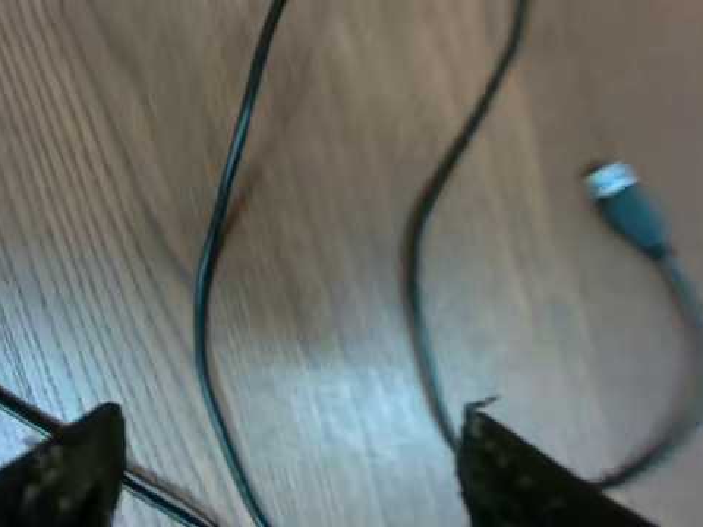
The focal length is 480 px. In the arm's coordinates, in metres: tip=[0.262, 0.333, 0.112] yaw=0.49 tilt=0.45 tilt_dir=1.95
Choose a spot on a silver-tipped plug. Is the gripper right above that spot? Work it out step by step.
Silver-tipped plug: at (627, 205)
Going straight down, the gripper lands at: (281, 338)
Error right in the picture ≈ 0.153 m
Error up in the picture ≈ 0.061 m
Picture right, in the arm's axes = (cos(yaw), sin(yaw)) = (cos(0.49), sin(0.49)) = (0.882, 0.471)
Picture up, in the arm's axes = (-sin(yaw), cos(yaw)) = (-0.471, 0.882)
Move = error right × picture right + error up × picture up = 0.153 × (0.882, 0.471) + 0.061 × (-0.471, 0.882) = (0.106, 0.126) m
Goal = tip + move = (0.262, 0.333) + (0.106, 0.126) = (0.368, 0.459) m
Distance to move = √(0.106² + 0.126²) = 0.165 m
Lined up (within 0.02 m)? 0.165 ≥ 0.02, so no
